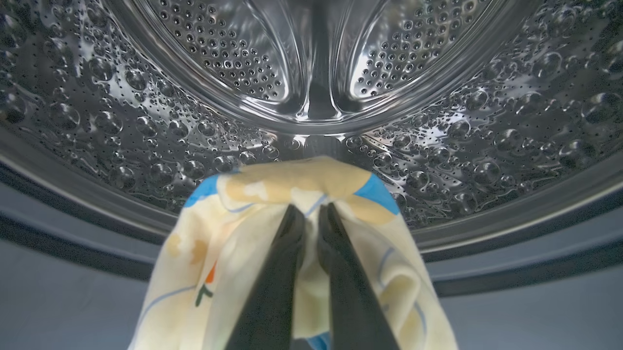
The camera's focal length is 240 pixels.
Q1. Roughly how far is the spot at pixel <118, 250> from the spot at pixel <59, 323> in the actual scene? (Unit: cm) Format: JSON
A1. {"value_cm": 4.5}

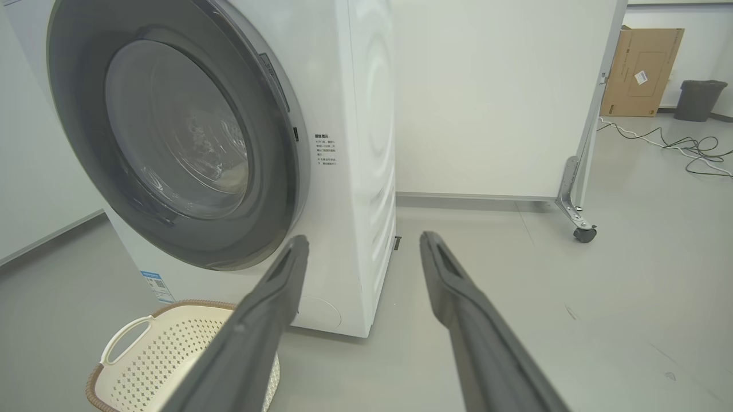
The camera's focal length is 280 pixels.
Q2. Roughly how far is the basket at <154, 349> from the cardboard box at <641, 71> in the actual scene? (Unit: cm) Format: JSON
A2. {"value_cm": 332.8}

